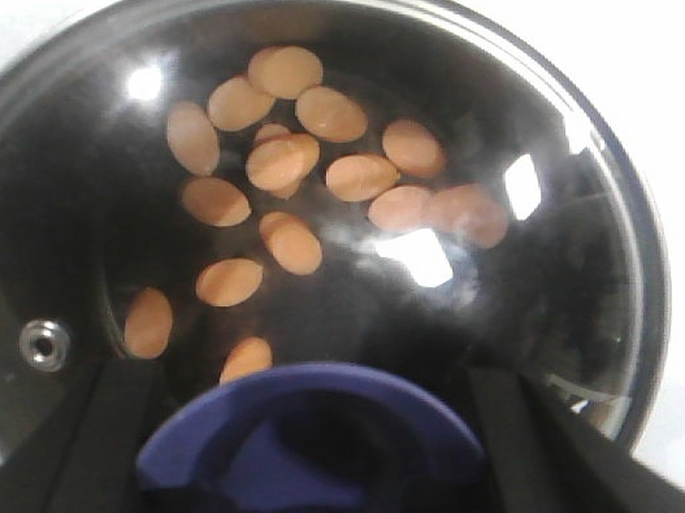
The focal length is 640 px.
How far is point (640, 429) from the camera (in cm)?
16.6
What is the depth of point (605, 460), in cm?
8.4
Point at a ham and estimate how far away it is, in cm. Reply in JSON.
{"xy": [281, 165], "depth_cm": 22.0}
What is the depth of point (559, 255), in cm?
19.1
